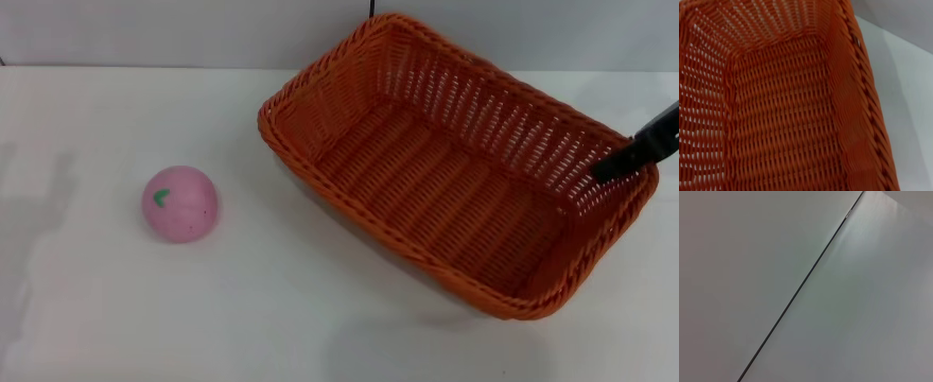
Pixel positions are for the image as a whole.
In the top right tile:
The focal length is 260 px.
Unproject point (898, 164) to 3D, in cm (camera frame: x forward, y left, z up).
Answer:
(29.7, -10.7, -8.0)

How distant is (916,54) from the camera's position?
337 millimetres

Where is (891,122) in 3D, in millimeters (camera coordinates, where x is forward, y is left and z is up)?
(315, -105, -34)

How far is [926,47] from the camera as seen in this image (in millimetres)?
329

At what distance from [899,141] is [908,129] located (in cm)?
1.8

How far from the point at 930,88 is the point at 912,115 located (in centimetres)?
4.1

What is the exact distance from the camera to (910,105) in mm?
317

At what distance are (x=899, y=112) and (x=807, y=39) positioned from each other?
168 millimetres

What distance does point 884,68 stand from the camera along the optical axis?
0.342 metres

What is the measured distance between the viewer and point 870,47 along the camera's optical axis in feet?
1.173

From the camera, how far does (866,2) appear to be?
331 millimetres

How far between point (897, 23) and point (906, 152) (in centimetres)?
15.9

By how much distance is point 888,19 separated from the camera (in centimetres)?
33.1

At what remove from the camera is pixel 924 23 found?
0.292 meters
